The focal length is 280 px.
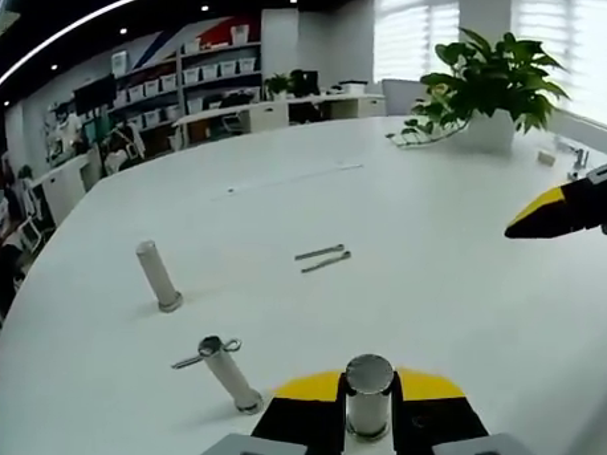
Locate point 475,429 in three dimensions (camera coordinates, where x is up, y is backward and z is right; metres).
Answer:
(-0.055, -0.050, 0.044)

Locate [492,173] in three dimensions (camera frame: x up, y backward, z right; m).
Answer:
(0.122, -0.476, 0.382)

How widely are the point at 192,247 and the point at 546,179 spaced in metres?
0.701

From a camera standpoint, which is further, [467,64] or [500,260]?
[467,64]

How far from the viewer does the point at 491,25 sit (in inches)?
65.54

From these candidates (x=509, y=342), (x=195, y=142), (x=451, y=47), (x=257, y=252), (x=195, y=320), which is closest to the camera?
(x=509, y=342)

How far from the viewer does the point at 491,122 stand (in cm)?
56.9

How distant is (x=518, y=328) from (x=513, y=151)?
29.31 inches

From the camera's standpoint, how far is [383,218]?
34.2 centimetres

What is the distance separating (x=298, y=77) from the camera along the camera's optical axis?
329.9cm

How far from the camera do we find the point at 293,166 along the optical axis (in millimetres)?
569

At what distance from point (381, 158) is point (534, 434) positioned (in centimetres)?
55.6

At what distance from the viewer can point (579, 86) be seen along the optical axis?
1112mm

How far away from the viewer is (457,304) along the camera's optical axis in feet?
0.661

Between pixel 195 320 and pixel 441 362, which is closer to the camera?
pixel 441 362

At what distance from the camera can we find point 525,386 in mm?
121

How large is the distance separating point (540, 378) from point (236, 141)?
96.7 centimetres

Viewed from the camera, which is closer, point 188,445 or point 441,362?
point 188,445

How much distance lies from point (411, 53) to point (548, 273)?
3660 millimetres

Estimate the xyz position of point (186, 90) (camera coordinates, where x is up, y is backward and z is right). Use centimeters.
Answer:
(243.8, -433.5, -223.1)

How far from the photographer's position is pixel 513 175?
0.466 meters

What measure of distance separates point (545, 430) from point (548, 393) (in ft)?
0.100

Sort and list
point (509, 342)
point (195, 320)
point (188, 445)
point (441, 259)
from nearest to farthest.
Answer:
point (188, 445) → point (509, 342) → point (195, 320) → point (441, 259)
